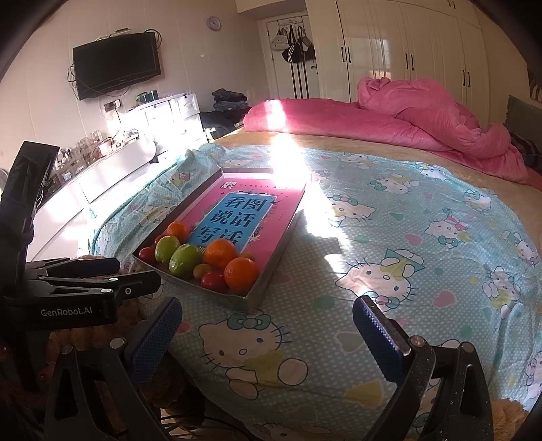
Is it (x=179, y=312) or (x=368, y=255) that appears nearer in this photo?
(x=179, y=312)

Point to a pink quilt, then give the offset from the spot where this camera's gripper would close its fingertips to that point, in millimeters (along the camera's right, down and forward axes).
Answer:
[423, 115], offset (576, -489, 381)

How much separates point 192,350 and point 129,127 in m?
1.548

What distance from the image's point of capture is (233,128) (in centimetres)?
165.3

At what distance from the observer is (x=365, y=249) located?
0.278 m

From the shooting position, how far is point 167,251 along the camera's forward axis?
0.917 feet

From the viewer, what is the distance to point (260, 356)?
19.0 cm

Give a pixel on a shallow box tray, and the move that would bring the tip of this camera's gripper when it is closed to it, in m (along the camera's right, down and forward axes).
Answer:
(278, 251), offset (0.011, -0.019, 0.137)

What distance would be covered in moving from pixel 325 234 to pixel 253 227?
11.5cm

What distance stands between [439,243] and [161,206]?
0.577 metres

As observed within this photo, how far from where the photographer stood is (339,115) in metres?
0.725

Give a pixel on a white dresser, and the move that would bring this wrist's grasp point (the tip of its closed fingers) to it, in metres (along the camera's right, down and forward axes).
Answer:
(102, 173), offset (-0.981, -0.413, 0.761)

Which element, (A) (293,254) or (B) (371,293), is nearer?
(B) (371,293)

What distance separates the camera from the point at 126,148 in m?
1.000

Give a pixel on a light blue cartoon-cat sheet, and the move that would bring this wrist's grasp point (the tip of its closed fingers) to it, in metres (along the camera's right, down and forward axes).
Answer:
[407, 237], offset (0.219, -0.036, 0.150)

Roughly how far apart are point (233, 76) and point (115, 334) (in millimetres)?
2914

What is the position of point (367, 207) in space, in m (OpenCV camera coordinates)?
(0.184, -0.057, 0.356)

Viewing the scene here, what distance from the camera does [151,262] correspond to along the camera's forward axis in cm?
29.2

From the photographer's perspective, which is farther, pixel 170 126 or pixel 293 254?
pixel 170 126

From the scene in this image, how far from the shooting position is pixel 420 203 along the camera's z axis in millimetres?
341

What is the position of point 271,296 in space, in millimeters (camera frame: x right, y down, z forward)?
(3, 72, 248)
